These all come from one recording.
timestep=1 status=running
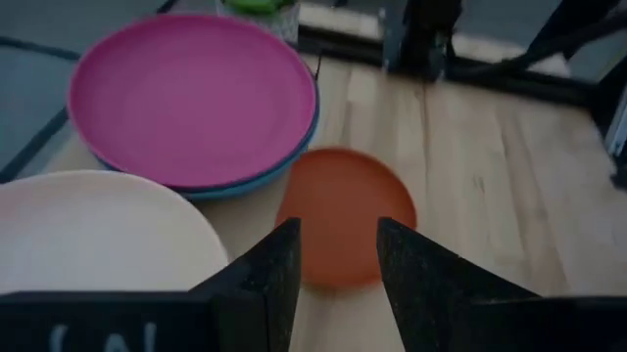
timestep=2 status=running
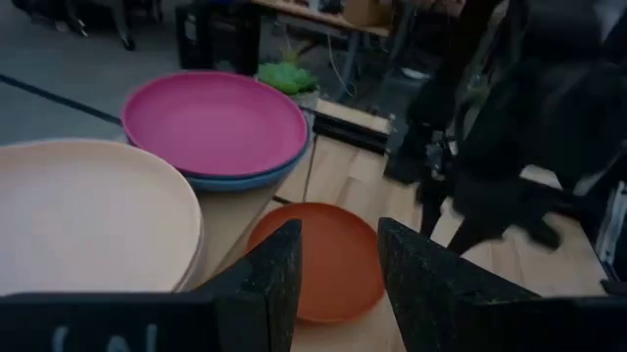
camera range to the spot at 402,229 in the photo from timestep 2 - 0.09 m
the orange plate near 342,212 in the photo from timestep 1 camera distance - 0.42 m
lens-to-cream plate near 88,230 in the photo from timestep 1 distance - 0.21 m
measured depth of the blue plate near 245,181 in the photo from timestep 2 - 0.30 m
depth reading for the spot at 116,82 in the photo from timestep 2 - 2.73 m
